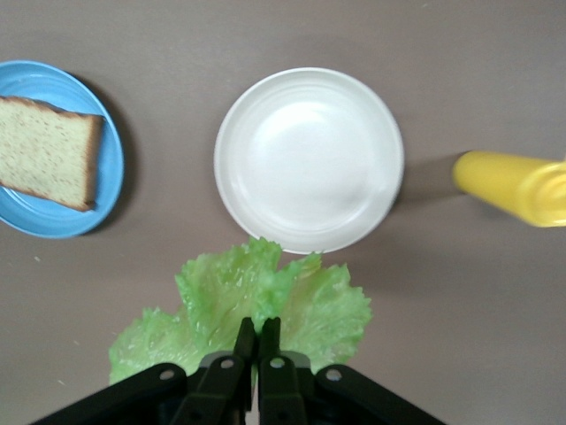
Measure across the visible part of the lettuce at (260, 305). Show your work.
Physical size ≈ 12.4 cm
Edge pixels: (142, 312), (369, 299)
Apparent size = √((369 - 142)² + (312 - 299)²) = 227 px
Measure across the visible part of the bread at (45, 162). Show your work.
Physical size ≈ 11.0 cm
Edge pixels: (42, 198), (52, 105)
Apparent size = √((52 - 42)² + (198 - 105)²) = 94 px
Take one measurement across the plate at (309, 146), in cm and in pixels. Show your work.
Physical size ≈ 20.1 cm
Edge pixels: (214, 161), (402, 161)
Apparent size = 402 - 214 = 188 px
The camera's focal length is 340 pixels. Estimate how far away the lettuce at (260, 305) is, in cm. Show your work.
Distance = focal length × physical size / apparent size = 340 × 12.4 / 227 = 18.6 cm
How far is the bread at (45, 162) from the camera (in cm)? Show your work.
Distance = focal length × physical size / apparent size = 340 × 11.0 / 94 = 39.8 cm
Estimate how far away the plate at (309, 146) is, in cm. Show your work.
Distance = focal length × physical size / apparent size = 340 × 20.1 / 188 = 36.4 cm
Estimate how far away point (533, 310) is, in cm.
40.8
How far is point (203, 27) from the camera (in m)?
0.366
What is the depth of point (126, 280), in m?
0.448
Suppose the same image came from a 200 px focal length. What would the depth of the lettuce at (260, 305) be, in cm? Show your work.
Distance = focal length × physical size / apparent size = 200 × 12.4 / 227 = 10.9 cm
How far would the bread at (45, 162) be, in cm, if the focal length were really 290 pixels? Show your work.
Distance = focal length × physical size / apparent size = 290 × 11.0 / 94 = 33.9 cm
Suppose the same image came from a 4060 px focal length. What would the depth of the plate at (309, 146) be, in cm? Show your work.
Distance = focal length × physical size / apparent size = 4060 × 20.1 / 188 = 434.1 cm
